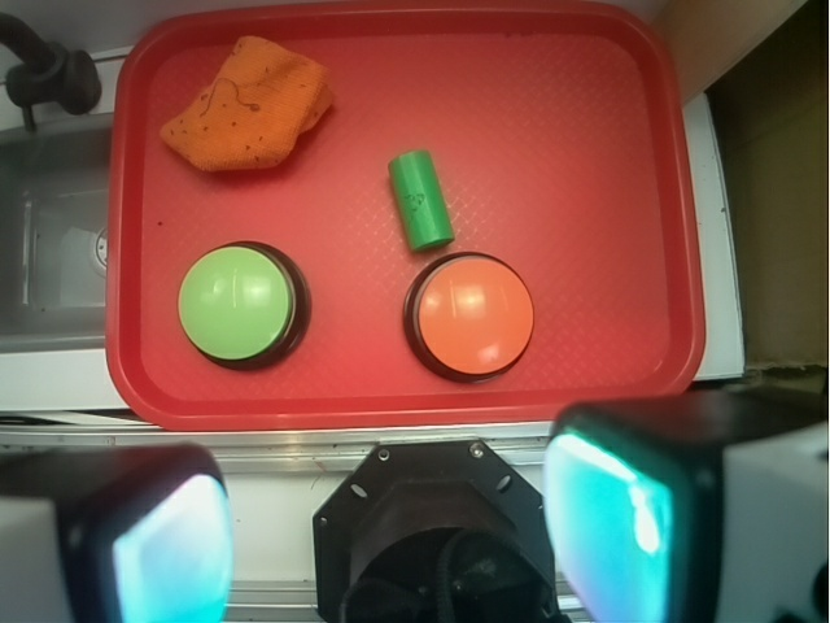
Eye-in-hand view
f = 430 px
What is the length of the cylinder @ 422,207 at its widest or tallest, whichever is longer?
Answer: ~64 mm
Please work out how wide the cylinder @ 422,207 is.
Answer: ~30 mm
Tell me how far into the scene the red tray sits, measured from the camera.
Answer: ~308 mm
